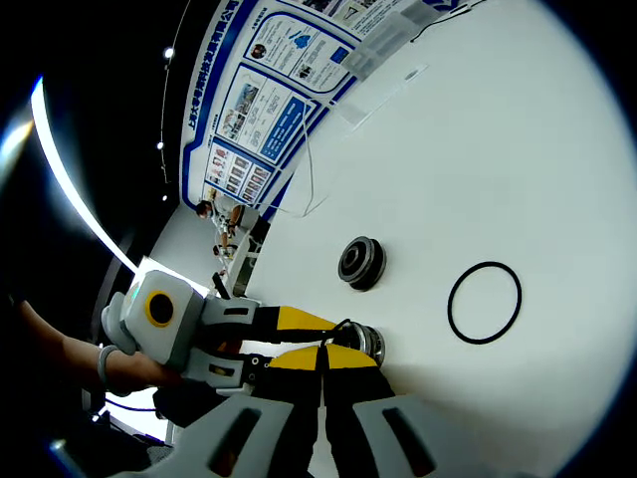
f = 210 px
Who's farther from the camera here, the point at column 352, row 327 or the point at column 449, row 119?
the point at column 449, row 119
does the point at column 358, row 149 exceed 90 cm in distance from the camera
no
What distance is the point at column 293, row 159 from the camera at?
260.1 cm
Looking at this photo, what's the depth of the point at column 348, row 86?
163.9 cm
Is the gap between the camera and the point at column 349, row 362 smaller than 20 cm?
yes
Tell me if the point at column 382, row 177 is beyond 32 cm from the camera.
no
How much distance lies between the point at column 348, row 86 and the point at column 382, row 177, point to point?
206.9 cm
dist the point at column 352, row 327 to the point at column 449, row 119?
22.0 cm
